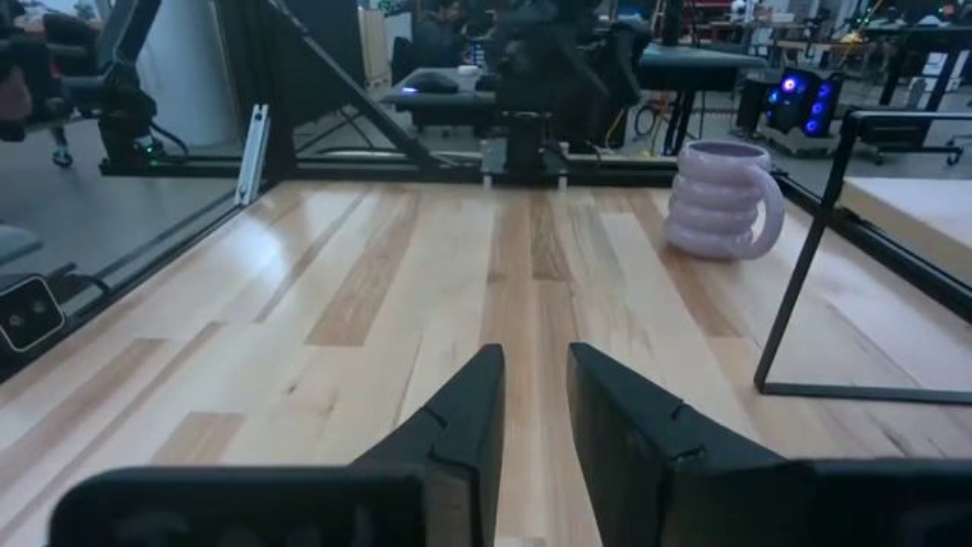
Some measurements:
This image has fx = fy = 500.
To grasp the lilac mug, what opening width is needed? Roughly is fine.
about 0.10 metres

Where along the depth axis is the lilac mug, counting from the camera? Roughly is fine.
about 0.46 metres

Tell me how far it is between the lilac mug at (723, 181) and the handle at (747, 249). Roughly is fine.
about 0.07 metres

